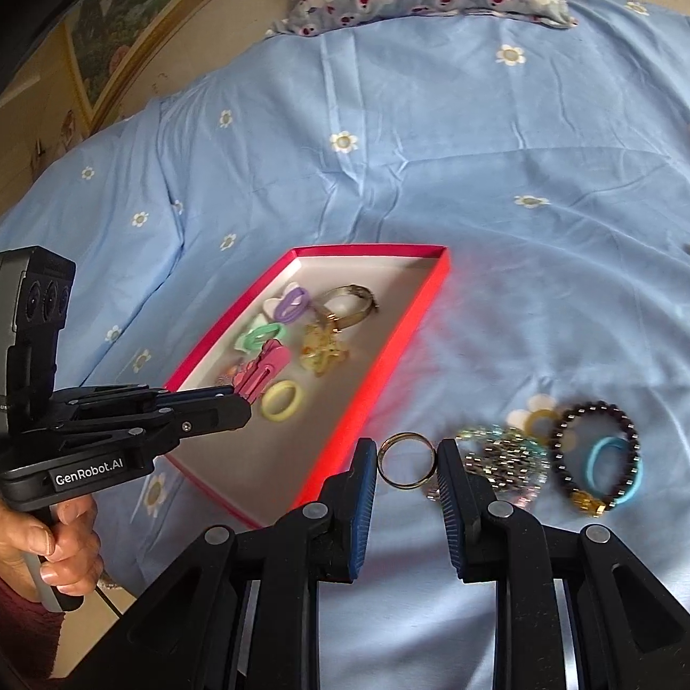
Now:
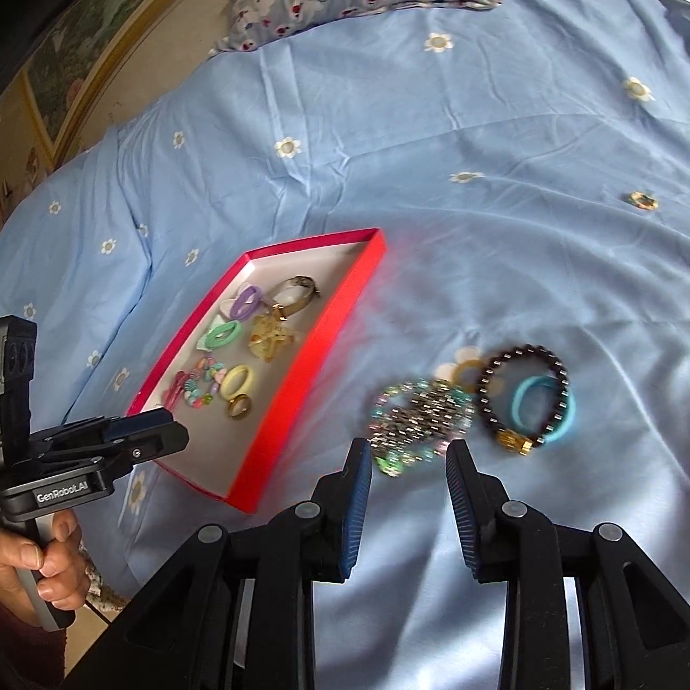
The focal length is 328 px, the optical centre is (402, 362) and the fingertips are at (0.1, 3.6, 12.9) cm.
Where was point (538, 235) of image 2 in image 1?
[611, 282]
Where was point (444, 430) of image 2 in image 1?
[519, 484]
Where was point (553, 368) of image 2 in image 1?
[625, 430]
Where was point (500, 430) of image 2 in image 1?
[575, 490]
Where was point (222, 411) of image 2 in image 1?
[264, 431]
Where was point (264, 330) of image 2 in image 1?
[317, 343]
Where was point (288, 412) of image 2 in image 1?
[343, 441]
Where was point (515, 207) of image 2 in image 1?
[585, 244]
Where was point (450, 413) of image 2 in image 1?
[525, 466]
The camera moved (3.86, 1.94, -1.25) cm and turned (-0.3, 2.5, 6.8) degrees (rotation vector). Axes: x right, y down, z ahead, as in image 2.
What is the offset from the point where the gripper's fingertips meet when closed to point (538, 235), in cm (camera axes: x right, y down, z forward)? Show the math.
In image 1: (611, 282)
Lens distortion: too large to triangulate
Depth ≈ 24.3 cm
Right of the camera ≈ 11.4 cm
Down from the camera ≈ -10.6 cm
From the fingertips = (right, down, depth) − fingertips = (11.4, -10.6, 24.3) − (0.1, 3.6, 12.9) = (11.3, -14.2, 11.4) cm
Between the fingers? no
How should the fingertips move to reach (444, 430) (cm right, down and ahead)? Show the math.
In image 1: (519, 484)
Lens distortion: too large to triangulate
Depth ≈ 16.9 cm
Right of the camera = (x − centre x) × depth / focal length = (444 − 402) × 16.9 / 328 = 2.2 cm
Down from the camera = (y − centre y) × depth / focal length = (430 − 362) × 16.9 / 328 = 3.5 cm
From the fingertips = (right, down, depth) − fingertips = (2.2, 3.5, 16.9) − (0.1, 3.6, 12.9) = (2.1, -0.1, 4.0) cm
Between the fingers? no
